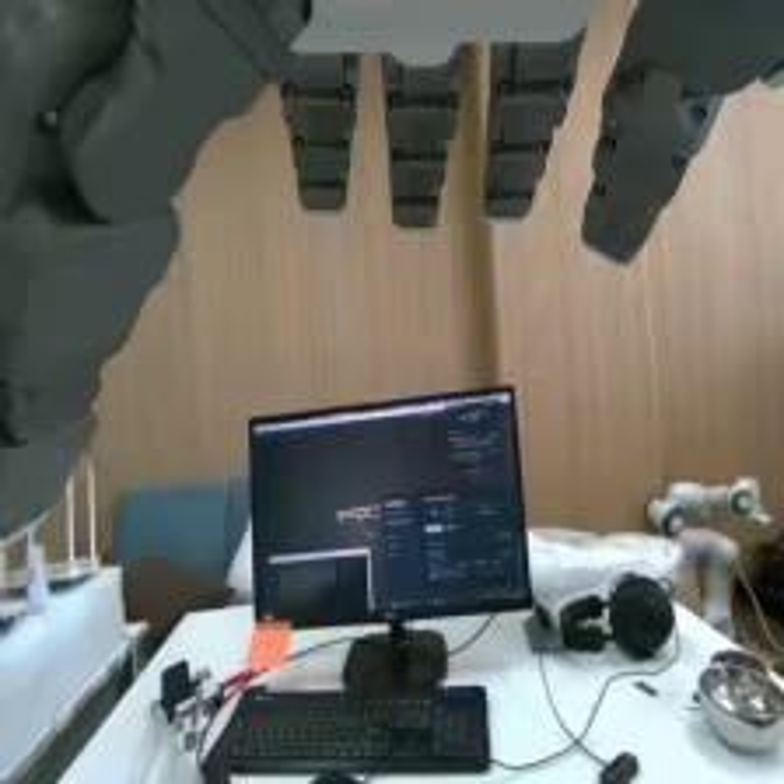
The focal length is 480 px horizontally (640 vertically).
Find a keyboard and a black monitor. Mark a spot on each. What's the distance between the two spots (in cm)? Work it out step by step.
Keyboard: at (442, 729), depth ≈ 75.5 cm
Black monitor: at (397, 512), depth ≈ 94.8 cm
Gap across the image ≈ 23.4 cm
Depth gap = 94.8 - 75.5 = 19.3 cm
Straight-line distance = √(gap across the image² + depth gap²) = √(23.4² + 19.3²) = 30.3 cm
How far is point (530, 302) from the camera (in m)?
2.51
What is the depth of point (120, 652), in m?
1.14
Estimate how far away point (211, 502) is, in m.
2.33
